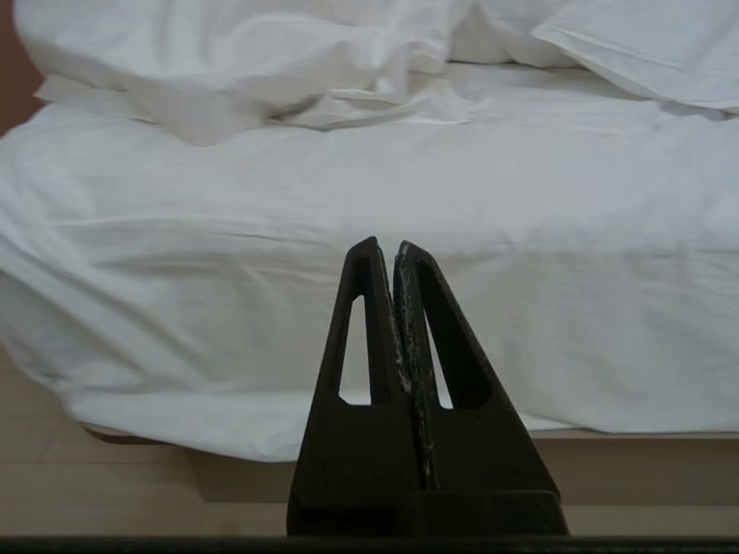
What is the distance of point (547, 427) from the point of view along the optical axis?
0.523 meters

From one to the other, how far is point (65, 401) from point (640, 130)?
67.7 cm

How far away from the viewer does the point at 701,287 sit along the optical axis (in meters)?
0.448

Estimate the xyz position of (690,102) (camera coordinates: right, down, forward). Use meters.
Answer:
(0.344, -0.188, 0.545)

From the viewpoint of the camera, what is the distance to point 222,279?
1.492 feet

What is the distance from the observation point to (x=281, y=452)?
1.682 feet

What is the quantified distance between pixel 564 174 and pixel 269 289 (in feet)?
0.948

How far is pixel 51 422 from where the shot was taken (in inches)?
35.21

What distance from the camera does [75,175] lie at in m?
0.464

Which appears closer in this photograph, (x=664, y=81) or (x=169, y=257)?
(x=169, y=257)

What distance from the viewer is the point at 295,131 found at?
50.5cm

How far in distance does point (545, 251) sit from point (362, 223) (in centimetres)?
16.0

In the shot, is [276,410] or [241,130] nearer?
[241,130]

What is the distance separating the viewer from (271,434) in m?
0.523

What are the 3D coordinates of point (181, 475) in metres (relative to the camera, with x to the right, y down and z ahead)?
(-0.315, 0.330, 0.818)

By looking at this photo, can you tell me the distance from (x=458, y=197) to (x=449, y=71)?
0.300 meters

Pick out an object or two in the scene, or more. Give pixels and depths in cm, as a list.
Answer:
- duvet (231,68): 46.1 cm

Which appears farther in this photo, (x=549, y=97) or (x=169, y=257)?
(x=549, y=97)
